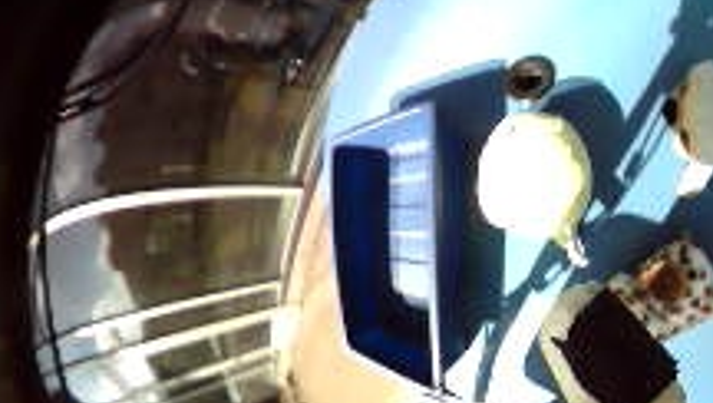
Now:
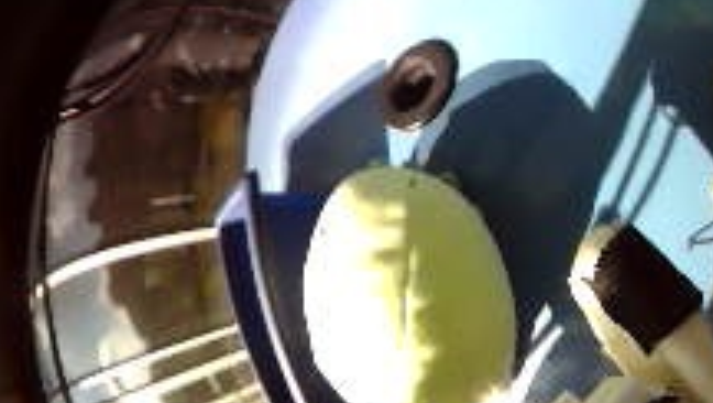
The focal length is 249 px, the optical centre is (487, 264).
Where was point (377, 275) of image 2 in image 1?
[558, 138]
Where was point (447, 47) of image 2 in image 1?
[548, 61]
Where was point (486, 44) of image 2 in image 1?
[571, 60]
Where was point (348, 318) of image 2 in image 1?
[541, 153]
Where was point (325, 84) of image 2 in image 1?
[446, 61]
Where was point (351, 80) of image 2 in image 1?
[475, 64]
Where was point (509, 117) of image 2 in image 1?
[584, 103]
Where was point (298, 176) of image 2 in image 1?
hidden
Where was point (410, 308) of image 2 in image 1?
[571, 150]
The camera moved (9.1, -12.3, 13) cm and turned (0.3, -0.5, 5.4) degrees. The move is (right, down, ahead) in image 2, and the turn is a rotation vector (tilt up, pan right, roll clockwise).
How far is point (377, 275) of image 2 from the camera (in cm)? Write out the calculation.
Match in image 1: (558, 138)
Lens distortion: too large to triangulate
Depth by eye ≈ 7.8 cm
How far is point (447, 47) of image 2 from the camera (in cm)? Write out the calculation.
Match in image 1: (548, 61)
Lens distortion: too large to triangulate
Depth by eye ≈ 14.2 cm
